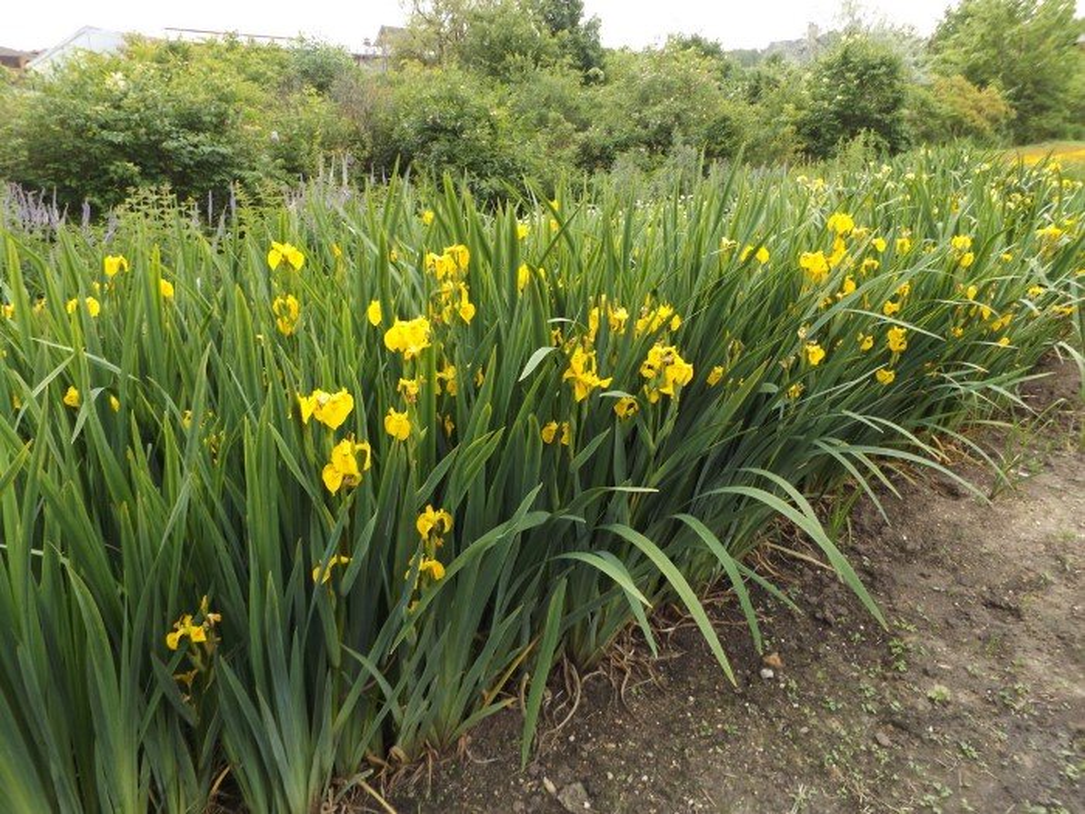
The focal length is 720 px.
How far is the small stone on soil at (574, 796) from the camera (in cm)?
112.0
